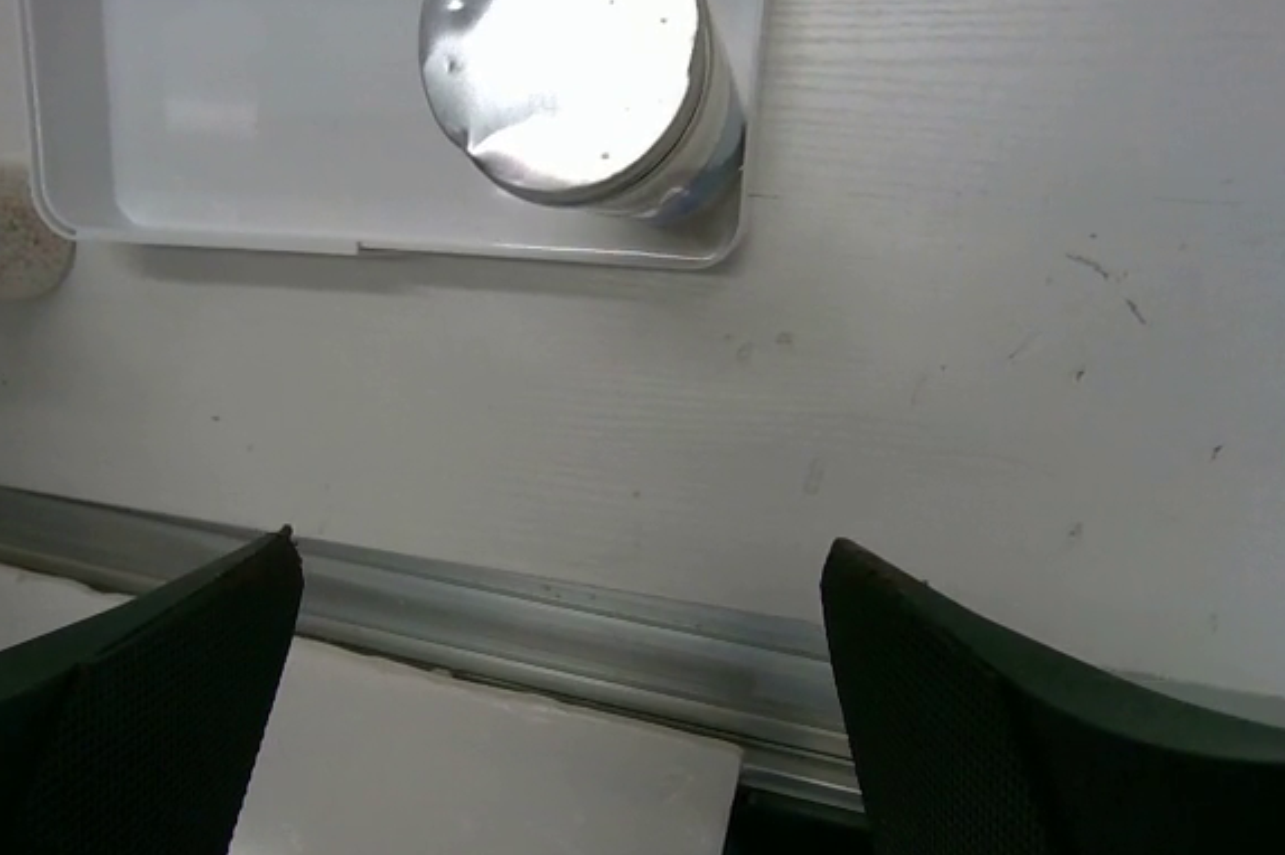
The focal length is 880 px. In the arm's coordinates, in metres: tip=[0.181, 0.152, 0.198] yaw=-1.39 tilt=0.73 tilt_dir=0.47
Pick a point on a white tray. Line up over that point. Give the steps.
White tray: pixel (224, 83)
Spot straight below the gripper: (707, 413)
Offset right in the picture ≈ -0.192 m
Offset up in the picture ≈ 0.125 m
Picture right, in the arm's axes = (cos(yaw), sin(yaw)) = (cos(-1.39), sin(-1.39)) = (0.180, -0.984)
Picture up, in the arm's axes = (-sin(yaw), cos(yaw)) = (0.984, 0.180)
Move = offset right × picture right + offset up × picture up = -0.192 × (0.180, -0.984) + 0.125 × (0.984, 0.180) = (0.088, 0.211) m
Target = tip + move = (0.181, 0.152) + (0.088, 0.211) = (0.269, 0.363) m
Length of the move = √(0.088² + 0.211²) = 0.229 m
Already lined up (within 0.02 m)? 0.229 ≥ 0.02, so no
